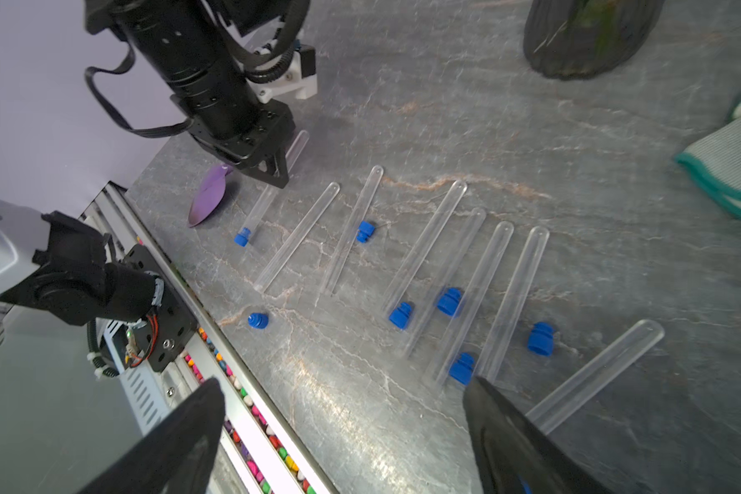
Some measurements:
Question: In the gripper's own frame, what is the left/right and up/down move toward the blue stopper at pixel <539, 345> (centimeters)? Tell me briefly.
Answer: Shift 14.5 cm right and 7.3 cm down.

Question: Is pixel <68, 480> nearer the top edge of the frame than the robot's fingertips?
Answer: No.

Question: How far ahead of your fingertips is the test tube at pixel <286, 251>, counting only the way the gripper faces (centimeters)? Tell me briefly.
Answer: Approximately 23.2 cm.

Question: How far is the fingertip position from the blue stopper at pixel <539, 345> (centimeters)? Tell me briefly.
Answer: About 18.6 cm.

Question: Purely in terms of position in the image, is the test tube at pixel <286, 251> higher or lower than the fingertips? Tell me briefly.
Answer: In the image, the test tube at pixel <286, 251> appears higher than the fingertips.

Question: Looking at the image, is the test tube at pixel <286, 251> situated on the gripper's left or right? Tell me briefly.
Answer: Left, I think.

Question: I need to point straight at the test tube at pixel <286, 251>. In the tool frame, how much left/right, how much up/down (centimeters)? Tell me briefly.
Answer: You'd move 7.0 cm left and 7.8 cm down.

